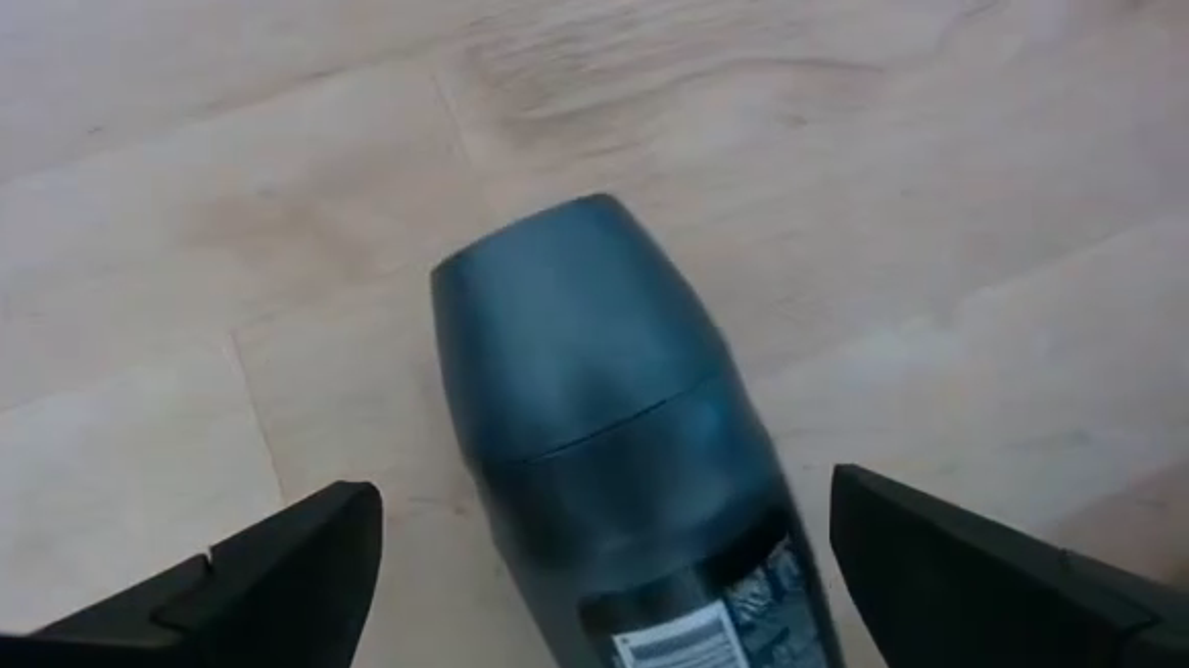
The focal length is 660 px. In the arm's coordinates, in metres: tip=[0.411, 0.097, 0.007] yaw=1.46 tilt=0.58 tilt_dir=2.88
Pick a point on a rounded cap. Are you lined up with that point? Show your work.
Rounded cap: pixel (577, 327)
Where the gripper would land: (602, 490)
Error right in the picture ≈ -0.008 m
Error up in the picture ≈ 0.018 m
Picture right, in the arm's axes = (cos(yaw), sin(yaw)) = (cos(1.46), sin(1.46)) = (0.111, 0.994)
Picture up, in the arm's axes = (-sin(yaw), cos(yaw)) = (-0.994, 0.111)
Move = error right * picture right + error up * picture up = -0.008 * (0.111, 0.994) + 0.018 * (-0.994, 0.111) = (-0.019, -0.006) m
Goal = tip + move = (0.411, 0.097) + (-0.019, -0.006) = (0.392, 0.091) m
Distance to move = sqrt((-0.019)^2 + (-0.006)^2) = 0.01992 m
Lined up (within 0.02 m)? 0.01992 < 0.02, so yes
